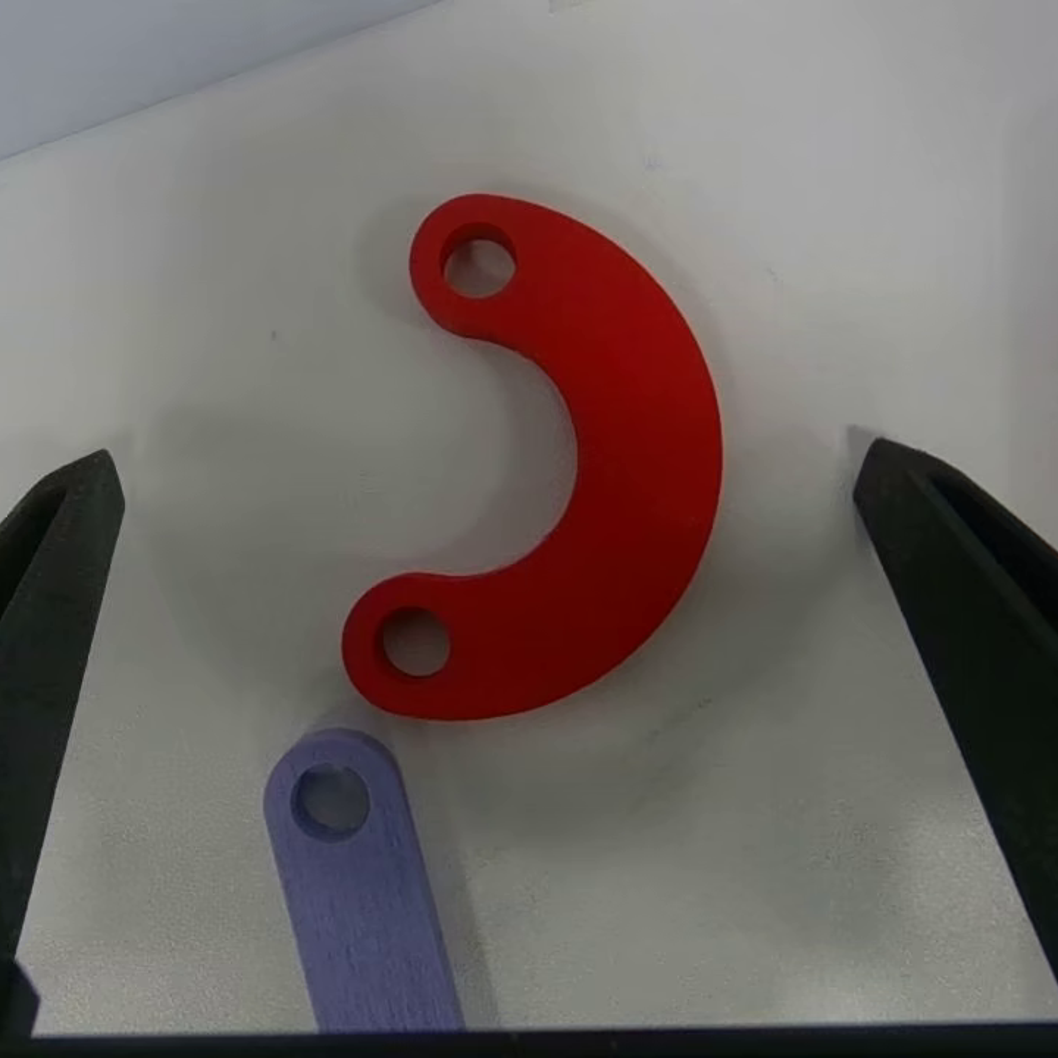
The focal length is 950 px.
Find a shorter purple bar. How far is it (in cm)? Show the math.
Position in the image: (362, 908)
Opposite edges: (286, 906), (424, 871)
Size in the image = √((424 − 286)² + (906 − 871)²) = 142 px
Real size ≈ 1.8 cm
Distance from the camera = focal length × real size ÷ size in the image = 950 × 1.8 ÷ 142 = 12.0 cm
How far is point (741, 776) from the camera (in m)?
0.125
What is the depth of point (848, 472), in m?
0.126
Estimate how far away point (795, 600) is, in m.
0.126
